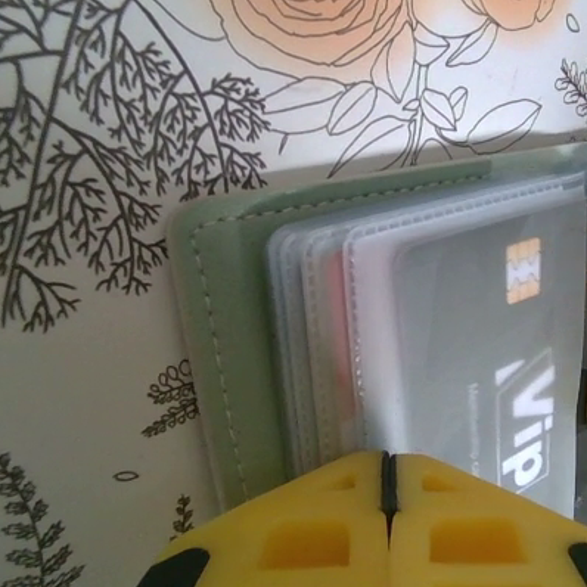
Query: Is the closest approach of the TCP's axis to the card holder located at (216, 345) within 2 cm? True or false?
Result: false
